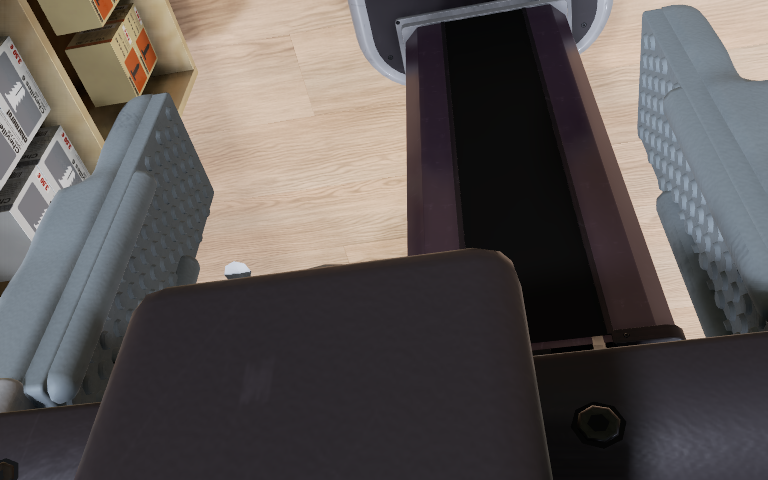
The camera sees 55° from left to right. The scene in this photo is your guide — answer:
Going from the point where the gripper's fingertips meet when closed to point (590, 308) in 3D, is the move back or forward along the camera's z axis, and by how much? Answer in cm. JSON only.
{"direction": "forward", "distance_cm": 51.3}

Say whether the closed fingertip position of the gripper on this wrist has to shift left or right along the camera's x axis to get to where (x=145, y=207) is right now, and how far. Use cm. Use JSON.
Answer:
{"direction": "left", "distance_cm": 4.7}

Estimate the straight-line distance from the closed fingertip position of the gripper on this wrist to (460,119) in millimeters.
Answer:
785

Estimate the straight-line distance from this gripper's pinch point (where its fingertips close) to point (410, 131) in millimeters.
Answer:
808

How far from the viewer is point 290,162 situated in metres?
1.638

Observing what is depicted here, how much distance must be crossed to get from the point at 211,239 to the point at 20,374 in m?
1.742

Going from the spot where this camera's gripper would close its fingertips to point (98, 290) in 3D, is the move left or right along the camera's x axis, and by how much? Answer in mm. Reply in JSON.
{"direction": "left", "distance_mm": 48}

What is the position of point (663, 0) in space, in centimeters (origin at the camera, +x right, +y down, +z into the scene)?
(51.9, -44.5, 136.8)

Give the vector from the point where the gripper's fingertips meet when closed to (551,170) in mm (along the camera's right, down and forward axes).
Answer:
(182, -50, 664)

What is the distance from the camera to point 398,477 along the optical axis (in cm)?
4.4

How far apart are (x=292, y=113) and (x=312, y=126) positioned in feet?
0.169

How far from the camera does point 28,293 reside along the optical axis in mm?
112

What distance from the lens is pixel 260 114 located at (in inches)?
61.12

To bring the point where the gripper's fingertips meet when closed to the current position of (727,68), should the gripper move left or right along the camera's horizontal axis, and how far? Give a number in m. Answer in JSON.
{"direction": "right", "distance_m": 0.052}

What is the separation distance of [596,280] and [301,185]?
1.077 metres

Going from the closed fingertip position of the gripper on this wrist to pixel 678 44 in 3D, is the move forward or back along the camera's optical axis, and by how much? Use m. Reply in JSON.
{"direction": "back", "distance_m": 0.027}

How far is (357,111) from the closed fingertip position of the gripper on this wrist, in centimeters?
141.0

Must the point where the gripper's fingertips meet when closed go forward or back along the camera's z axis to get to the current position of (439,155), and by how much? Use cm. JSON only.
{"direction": "forward", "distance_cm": 72.5}

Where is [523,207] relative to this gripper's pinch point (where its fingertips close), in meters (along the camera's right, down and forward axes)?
(0.144, -0.007, 0.629)

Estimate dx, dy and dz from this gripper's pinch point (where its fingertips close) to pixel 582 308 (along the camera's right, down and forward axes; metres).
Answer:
(0.176, 0.090, 0.515)
